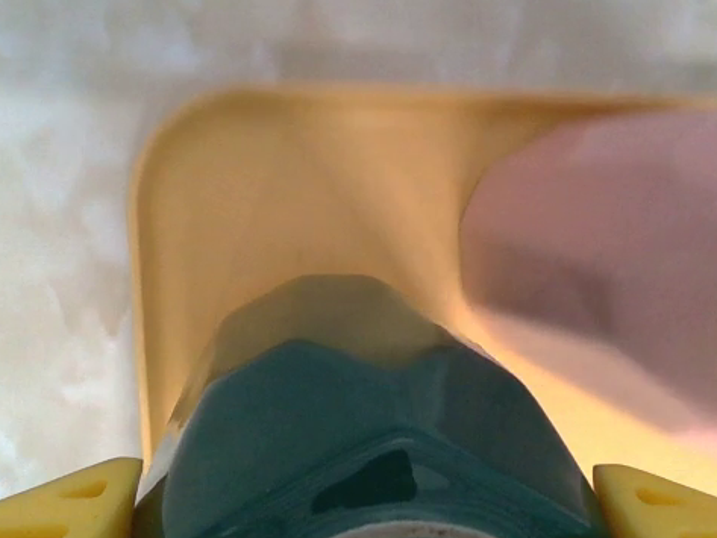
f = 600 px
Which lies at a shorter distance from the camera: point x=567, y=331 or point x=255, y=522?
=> point x=255, y=522
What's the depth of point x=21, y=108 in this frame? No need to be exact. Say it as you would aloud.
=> seventeen centimetres
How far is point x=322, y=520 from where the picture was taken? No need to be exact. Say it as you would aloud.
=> seven centimetres
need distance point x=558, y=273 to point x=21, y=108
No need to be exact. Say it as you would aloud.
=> fifteen centimetres
